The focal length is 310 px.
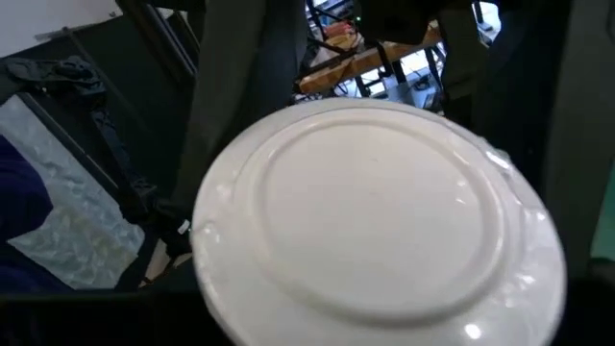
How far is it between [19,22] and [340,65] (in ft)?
12.56

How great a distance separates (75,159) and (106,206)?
420 mm

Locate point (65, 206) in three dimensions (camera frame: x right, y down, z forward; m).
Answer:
(-1.554, 0.226, 2.021)

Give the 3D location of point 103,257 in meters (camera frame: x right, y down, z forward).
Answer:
(-1.336, 0.568, 2.063)

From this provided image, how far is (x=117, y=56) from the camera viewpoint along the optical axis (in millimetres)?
2644

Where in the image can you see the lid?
(374,226)

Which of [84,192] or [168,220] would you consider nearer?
[168,220]

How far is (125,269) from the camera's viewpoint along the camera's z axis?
2.17m

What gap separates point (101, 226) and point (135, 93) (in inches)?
47.41

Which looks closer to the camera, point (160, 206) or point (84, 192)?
point (160, 206)

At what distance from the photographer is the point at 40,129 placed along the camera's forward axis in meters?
2.19

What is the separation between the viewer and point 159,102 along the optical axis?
9.296ft

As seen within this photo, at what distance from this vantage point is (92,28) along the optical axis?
256.0cm

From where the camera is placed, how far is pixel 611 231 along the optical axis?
0.30 meters

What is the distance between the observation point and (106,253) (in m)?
2.10

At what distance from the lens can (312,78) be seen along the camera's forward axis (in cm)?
149.7

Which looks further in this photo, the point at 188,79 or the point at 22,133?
the point at 22,133

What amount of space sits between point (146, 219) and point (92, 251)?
1821mm
